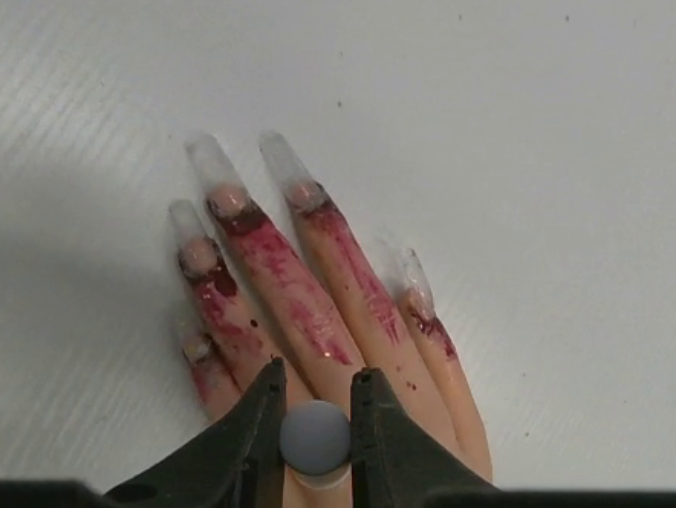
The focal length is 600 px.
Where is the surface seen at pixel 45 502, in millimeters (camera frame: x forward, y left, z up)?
(34, 17, -14)

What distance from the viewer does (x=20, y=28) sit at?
0.159 m

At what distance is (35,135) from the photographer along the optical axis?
0.530 ft

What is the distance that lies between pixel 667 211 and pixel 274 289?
0.657 feet

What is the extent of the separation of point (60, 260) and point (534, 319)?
0.177m

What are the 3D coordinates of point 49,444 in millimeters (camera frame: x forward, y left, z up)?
(167, 82, -54)

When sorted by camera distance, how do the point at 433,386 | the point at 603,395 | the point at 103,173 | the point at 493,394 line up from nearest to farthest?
the point at 103,173
the point at 433,386
the point at 493,394
the point at 603,395

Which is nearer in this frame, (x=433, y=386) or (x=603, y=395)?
(x=433, y=386)

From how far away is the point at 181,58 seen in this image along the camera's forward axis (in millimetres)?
176

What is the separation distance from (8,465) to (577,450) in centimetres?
22.5

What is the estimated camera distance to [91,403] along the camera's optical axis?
172 millimetres

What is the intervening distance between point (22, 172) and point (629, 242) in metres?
0.237

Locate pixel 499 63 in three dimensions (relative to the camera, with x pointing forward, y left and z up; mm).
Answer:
(224, -59, 70)

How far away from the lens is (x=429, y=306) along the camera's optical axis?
0.205 meters

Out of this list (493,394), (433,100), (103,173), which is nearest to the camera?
(103,173)

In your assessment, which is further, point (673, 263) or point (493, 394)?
point (673, 263)

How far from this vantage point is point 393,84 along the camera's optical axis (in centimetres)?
20.6

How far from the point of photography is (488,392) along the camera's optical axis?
23.5cm

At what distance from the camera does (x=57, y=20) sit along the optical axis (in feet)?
0.532

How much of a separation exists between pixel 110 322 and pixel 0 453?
0.152ft

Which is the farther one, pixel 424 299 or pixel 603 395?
pixel 603 395

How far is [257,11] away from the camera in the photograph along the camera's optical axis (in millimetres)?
184

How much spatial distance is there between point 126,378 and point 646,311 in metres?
0.229
